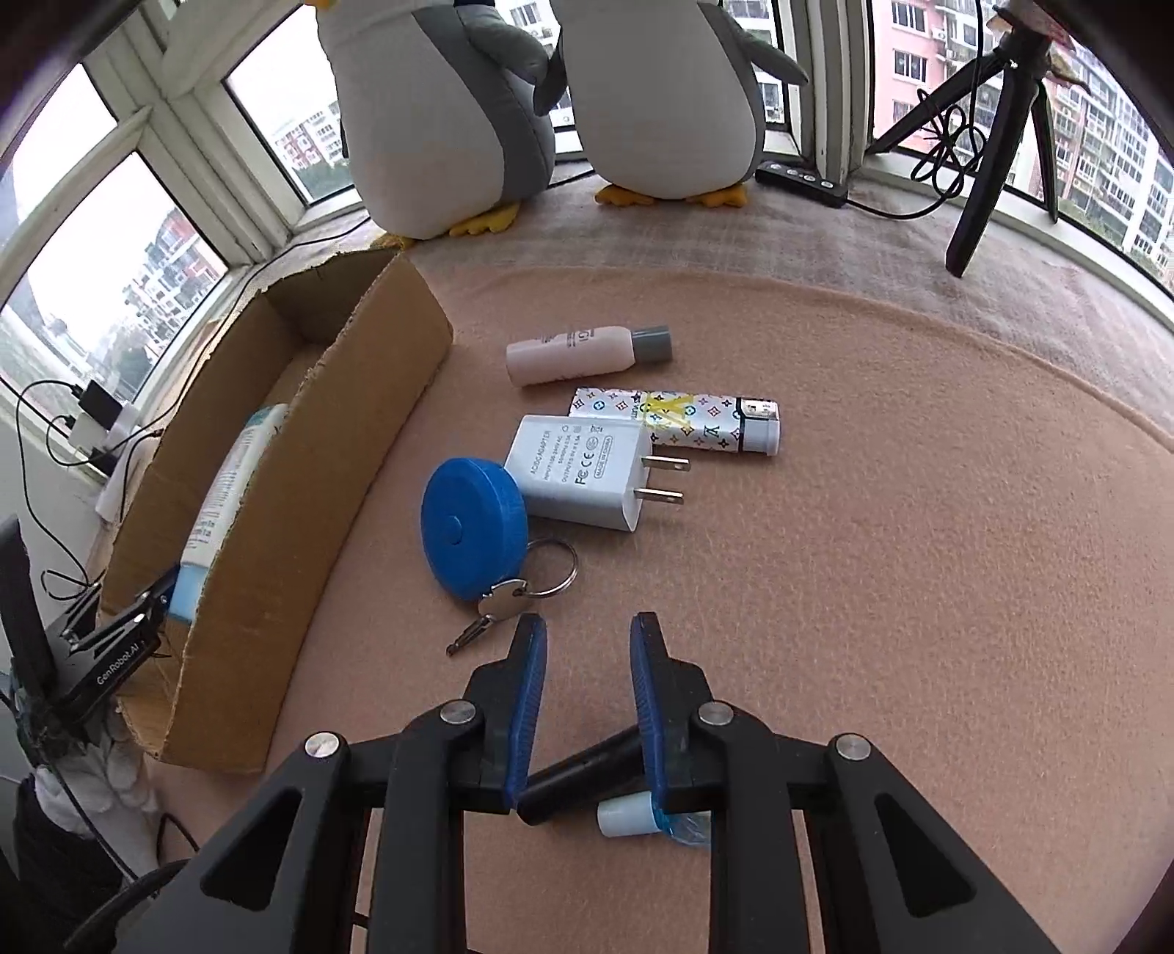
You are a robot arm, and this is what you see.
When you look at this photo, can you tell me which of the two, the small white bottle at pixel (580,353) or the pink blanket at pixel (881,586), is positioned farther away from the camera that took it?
small white bottle
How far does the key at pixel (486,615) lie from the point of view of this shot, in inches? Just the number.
6.0
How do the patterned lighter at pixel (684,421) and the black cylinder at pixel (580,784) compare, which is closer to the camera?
black cylinder
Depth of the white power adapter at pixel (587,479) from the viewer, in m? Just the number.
0.147
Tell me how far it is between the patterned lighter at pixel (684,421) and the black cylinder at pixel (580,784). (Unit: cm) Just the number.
12.7
